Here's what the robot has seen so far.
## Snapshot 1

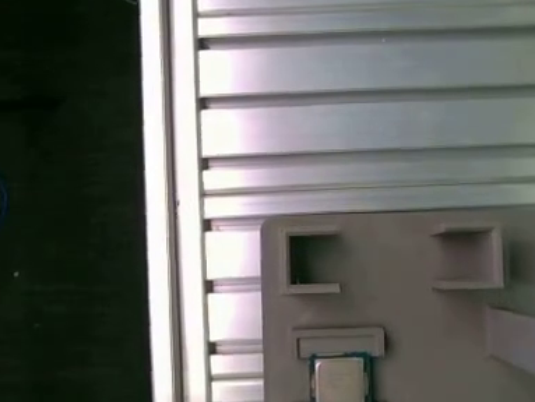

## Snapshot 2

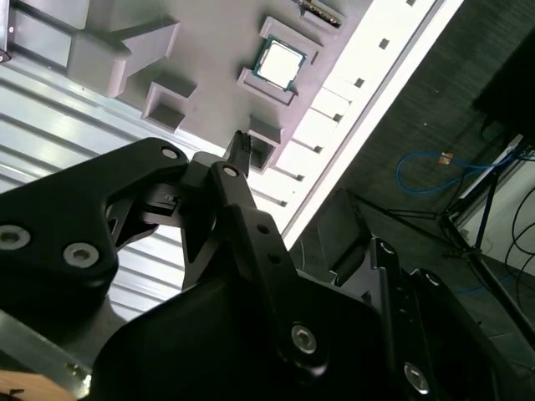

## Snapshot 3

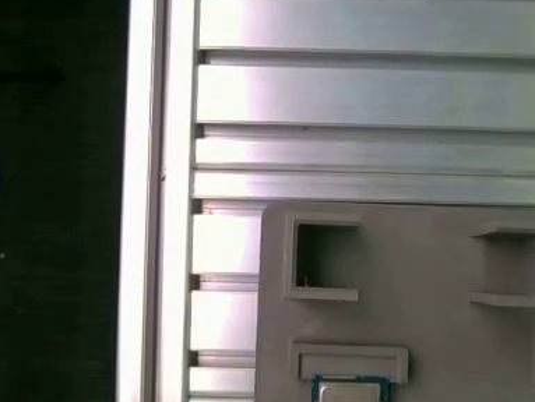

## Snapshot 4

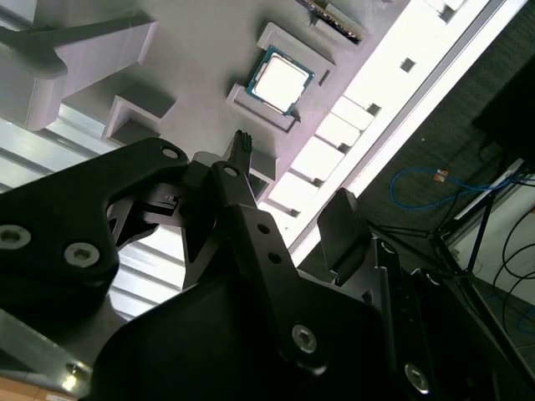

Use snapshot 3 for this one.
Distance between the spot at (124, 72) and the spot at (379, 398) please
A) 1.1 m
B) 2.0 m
A)
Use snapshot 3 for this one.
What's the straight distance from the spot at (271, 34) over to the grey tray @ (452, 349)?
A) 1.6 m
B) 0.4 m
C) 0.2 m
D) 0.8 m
C)
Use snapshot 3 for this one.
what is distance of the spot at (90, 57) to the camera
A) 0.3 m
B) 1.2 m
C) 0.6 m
B)
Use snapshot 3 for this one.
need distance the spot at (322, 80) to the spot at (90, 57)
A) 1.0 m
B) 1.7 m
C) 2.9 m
A)
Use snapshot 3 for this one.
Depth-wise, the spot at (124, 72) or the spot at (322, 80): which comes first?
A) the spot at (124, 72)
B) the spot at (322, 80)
B)
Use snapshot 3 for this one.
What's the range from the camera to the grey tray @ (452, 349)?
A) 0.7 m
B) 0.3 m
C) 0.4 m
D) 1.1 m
B)
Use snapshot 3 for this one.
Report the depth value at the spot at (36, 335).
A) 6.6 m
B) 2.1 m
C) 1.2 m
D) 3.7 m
C)
